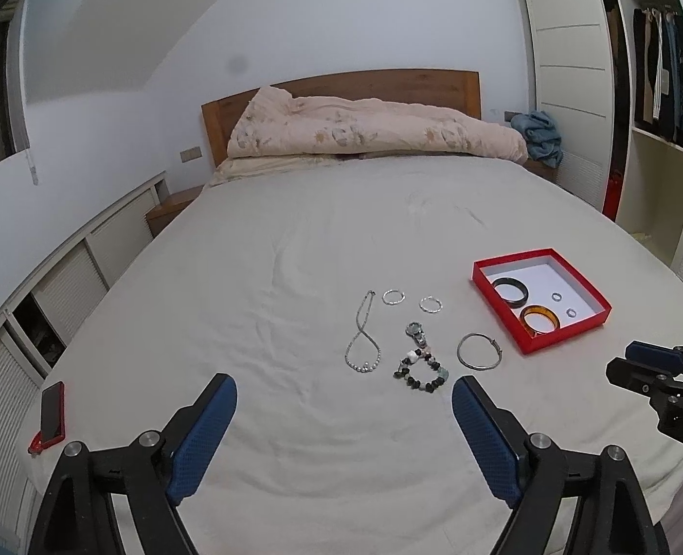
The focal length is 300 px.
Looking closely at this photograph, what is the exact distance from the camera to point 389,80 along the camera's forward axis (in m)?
1.597

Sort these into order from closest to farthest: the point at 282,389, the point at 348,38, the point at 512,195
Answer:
1. the point at 282,389
2. the point at 512,195
3. the point at 348,38

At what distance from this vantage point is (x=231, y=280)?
0.659 metres

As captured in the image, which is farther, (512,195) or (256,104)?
(256,104)

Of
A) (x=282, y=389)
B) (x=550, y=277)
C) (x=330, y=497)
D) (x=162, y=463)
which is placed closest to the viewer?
(x=162, y=463)

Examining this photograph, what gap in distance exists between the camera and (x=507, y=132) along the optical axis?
1.345 meters

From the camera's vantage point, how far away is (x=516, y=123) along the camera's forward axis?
5.227 feet

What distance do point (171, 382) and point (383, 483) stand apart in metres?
0.368

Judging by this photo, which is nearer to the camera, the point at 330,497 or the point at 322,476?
the point at 330,497

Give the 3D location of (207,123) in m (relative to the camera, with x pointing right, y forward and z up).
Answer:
(-0.905, 1.701, 1.058)

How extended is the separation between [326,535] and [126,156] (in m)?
2.097

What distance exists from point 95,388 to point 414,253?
742mm

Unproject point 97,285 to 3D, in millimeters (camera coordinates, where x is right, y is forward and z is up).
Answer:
(-1328, 1225, -21)

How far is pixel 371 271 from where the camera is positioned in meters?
0.611

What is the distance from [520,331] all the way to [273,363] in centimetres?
38.0

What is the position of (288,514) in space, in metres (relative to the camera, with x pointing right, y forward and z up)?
(-0.059, 0.246, -0.256)

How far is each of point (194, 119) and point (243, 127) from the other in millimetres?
577

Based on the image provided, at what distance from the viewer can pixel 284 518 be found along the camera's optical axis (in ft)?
0.791

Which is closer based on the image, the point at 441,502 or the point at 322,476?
the point at 441,502

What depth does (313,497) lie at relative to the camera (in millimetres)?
262

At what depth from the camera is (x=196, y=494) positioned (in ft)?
0.863

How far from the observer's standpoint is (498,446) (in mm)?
69

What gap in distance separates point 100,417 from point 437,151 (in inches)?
66.30
